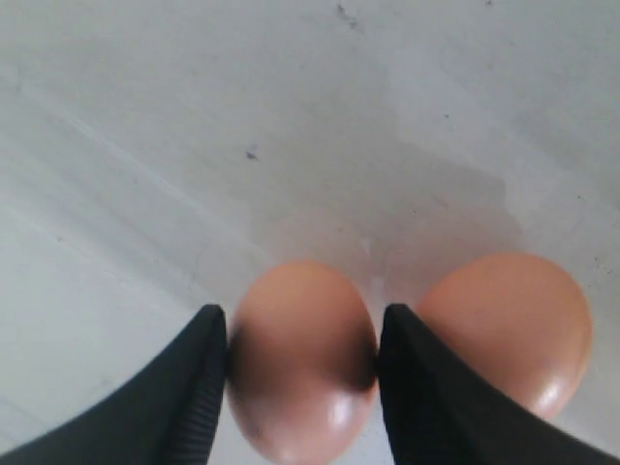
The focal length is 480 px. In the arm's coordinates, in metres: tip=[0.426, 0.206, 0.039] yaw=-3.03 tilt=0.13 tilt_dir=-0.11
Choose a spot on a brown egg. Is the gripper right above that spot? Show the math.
Brown egg: at (511, 312)
Where the gripper would land: (306, 339)
Offset right in the picture ≈ 0.045 m
Offset up in the picture ≈ 0.015 m
Picture right, in the arm's axes = (cos(yaw), sin(yaw)) = (cos(-3.03), sin(-3.03)) = (-0.994, -0.111)
Picture up, in the arm's axes = (-sin(yaw), cos(yaw)) = (0.111, -0.994)
Move = offset right × picture right + offset up × picture up = 0.045 × (-0.994, -0.111) + 0.015 × (0.111, -0.994) = (-0.043, -0.020) m
Target = tip + move = (0.426, 0.206) + (-0.043, -0.020) = (0.383, 0.186) m
Length of the move = √((-0.043)² + (-0.020)²) = 0.047 m
Lined up (within 0.02 m)? 0.047 ≥ 0.02, so no
